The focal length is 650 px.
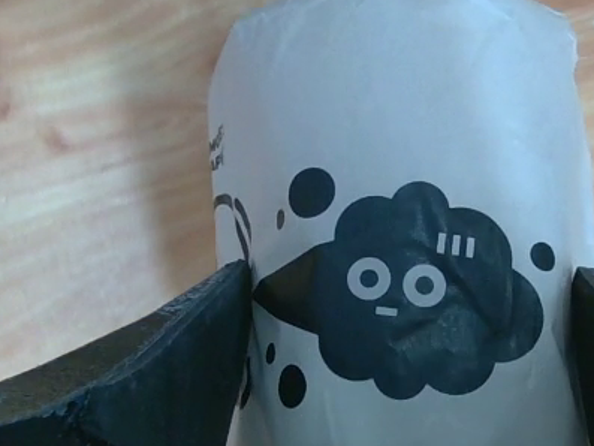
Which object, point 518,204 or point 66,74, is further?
point 66,74

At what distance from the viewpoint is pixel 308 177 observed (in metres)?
0.128

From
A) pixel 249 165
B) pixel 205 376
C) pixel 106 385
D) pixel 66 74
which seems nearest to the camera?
pixel 106 385

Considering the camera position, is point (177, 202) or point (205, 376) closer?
point (205, 376)

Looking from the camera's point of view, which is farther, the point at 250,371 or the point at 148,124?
the point at 148,124

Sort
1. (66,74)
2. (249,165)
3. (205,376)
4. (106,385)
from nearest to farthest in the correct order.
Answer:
(106,385), (205,376), (249,165), (66,74)

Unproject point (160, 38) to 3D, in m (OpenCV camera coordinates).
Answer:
(-0.047, -0.065, 0.239)

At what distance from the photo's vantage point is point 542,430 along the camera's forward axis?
0.113m

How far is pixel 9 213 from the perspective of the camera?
238mm

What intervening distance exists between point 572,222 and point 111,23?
6.94 inches

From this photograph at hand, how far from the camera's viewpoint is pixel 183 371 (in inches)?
4.11

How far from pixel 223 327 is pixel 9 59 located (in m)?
0.154

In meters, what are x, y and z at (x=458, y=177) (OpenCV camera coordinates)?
(0.031, -0.009, 0.122)

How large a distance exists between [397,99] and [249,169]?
3.5 centimetres

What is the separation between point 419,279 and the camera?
4.62 inches

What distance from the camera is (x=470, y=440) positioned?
11.2 centimetres

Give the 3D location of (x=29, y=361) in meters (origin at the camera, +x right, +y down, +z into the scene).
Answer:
(-0.090, 0.048, 0.244)

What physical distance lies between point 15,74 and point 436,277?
0.580 feet

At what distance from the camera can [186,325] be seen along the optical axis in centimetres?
10.8

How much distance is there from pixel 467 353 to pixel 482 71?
0.057 meters

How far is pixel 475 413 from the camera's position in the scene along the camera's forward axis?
0.112 m

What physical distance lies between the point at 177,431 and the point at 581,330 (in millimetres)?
78

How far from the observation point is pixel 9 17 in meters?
0.232
